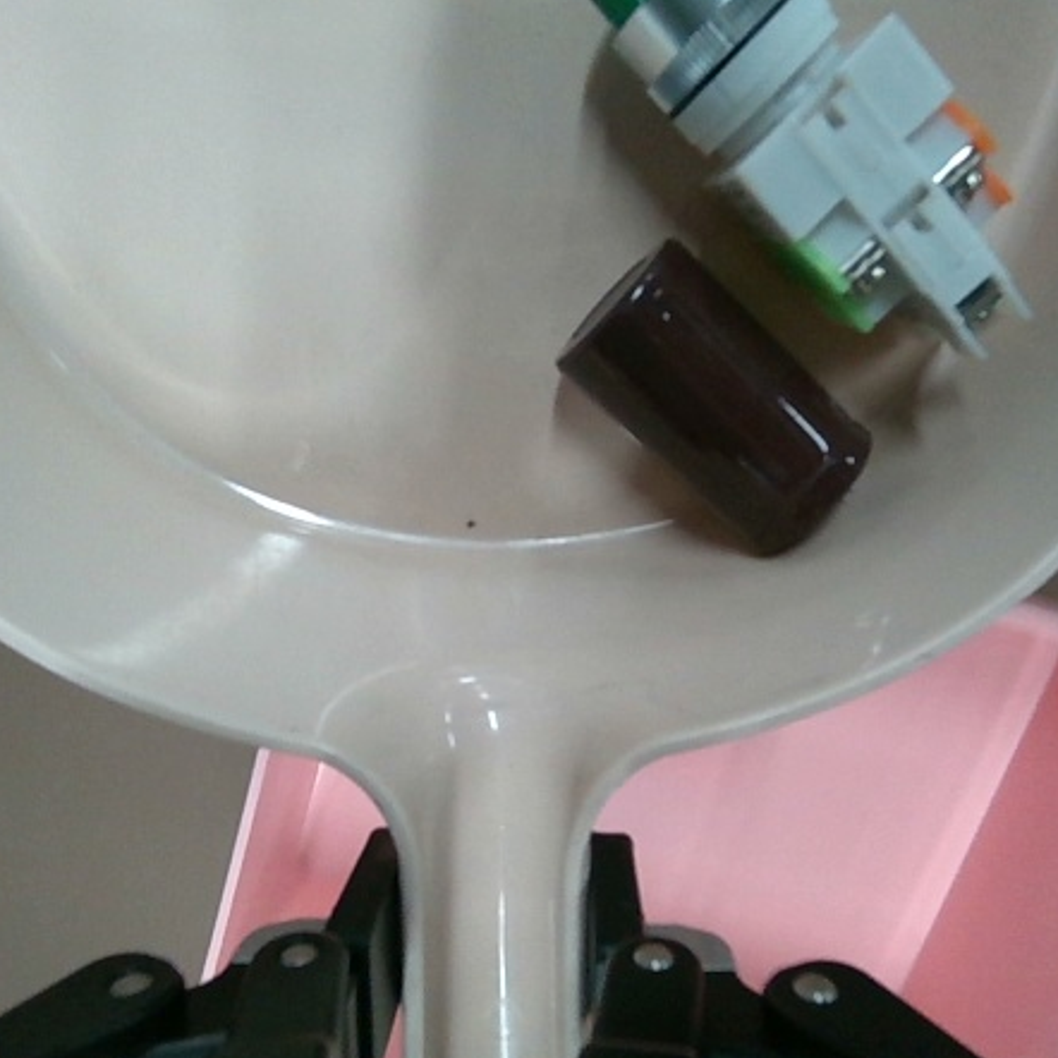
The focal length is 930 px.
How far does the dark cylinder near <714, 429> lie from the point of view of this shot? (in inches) Relative to the camera, the dark cylinder near <714, 429> sits at a depth of 6.7 in.
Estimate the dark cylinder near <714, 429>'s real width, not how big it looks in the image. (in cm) Edge to edge, the dark cylinder near <714, 429> spans 3.0 cm.
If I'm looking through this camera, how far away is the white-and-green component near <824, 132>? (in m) The white-and-green component near <824, 132> lies at roughly 0.156 m from the camera.
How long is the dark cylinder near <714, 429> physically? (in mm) The longest visible dimension of the dark cylinder near <714, 429> is 57 mm.
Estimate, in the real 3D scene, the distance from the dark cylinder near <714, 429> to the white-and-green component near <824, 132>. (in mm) The actual distance between the dark cylinder near <714, 429> and the white-and-green component near <824, 132> is close to 53 mm.
